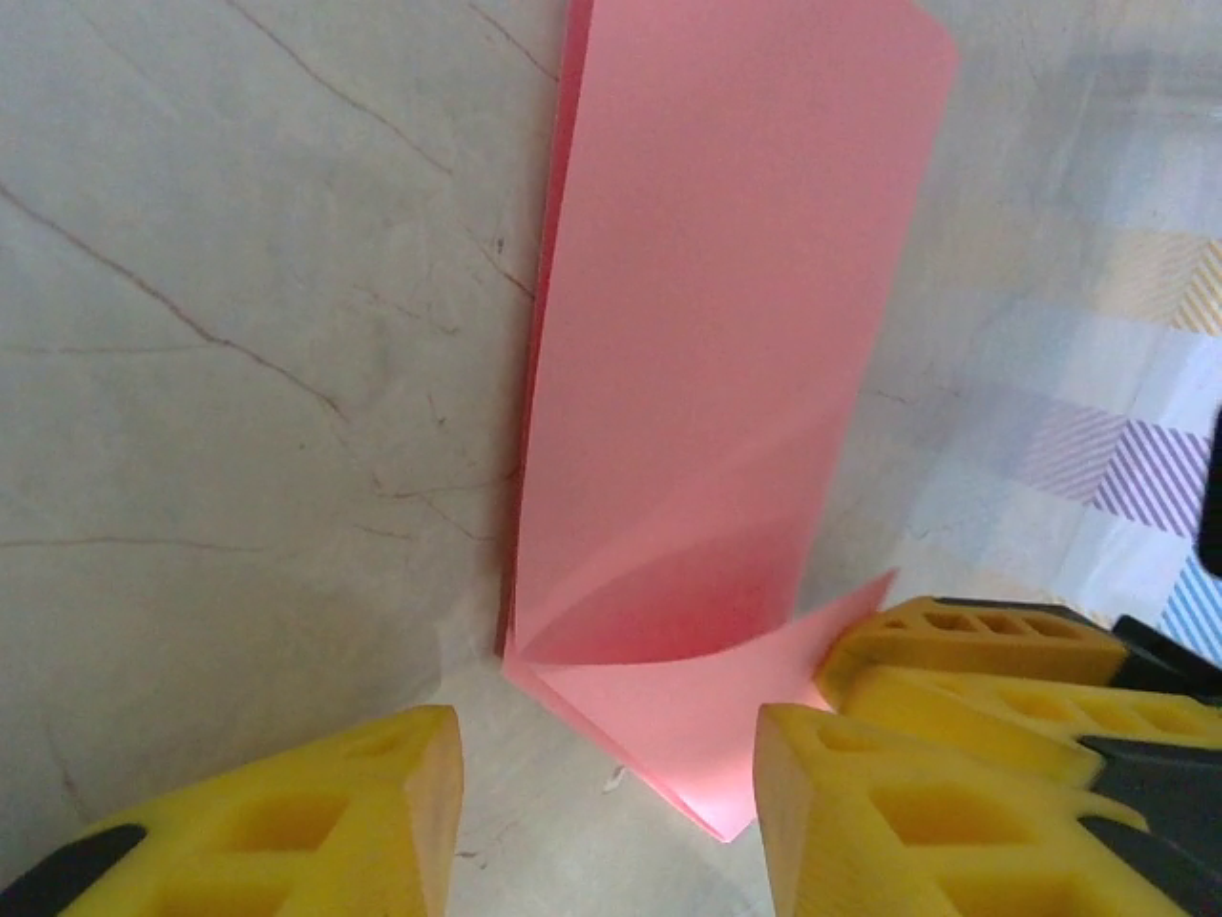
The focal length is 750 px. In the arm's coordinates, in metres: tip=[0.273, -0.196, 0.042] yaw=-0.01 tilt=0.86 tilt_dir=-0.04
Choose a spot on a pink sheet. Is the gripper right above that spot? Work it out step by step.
Pink sheet: at (745, 142)
Going straight down, the gripper lands at: (477, 657)
Error right in the image ~ 0.054 m
Error up in the image ~ 0.065 m
Image right, in the arm's axes = (cos(yaw), sin(yaw)) = (cos(-0.01), sin(-0.01)) = (1.000, -0.010)
Image up, in the arm's axes = (-sin(yaw), cos(yaw)) = (0.010, 1.000)
Move = error right * image right + error up * image up = 0.054 * (1.000, -0.010) + 0.065 * (0.010, 1.000) = (0.055, 0.064) m
Target = tip + move = (0.273, -0.196) + (0.055, 0.064) = (0.328, -0.132) m
Length of the move = sqrt(0.055**2 + 0.064**2) = 0.084 m
Lined up (within 0.02 m)? 0.084 >= 0.02, so no
